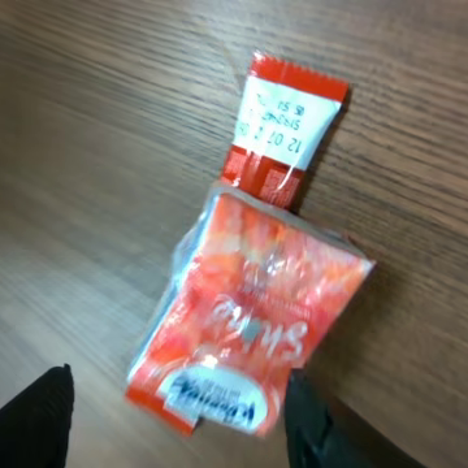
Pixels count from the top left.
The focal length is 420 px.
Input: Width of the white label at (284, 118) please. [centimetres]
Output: The white label at (284, 118) is roughly 2.9 centimeters across.
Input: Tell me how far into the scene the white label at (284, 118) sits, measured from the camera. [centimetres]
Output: In this image, the depth of the white label at (284, 118) is roughly 14.5 centimeters.
